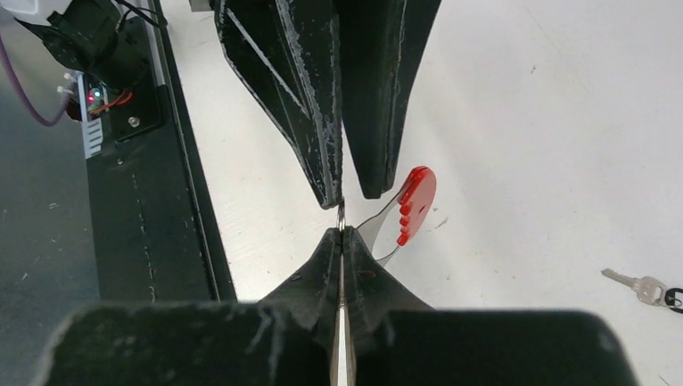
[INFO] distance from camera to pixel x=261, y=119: 0.484 metres
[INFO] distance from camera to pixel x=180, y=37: 0.550 metres
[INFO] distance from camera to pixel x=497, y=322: 0.032 metres
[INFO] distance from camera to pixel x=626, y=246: 0.368 metres
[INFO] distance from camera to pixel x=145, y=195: 0.476 metres
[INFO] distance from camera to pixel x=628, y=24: 0.441 metres
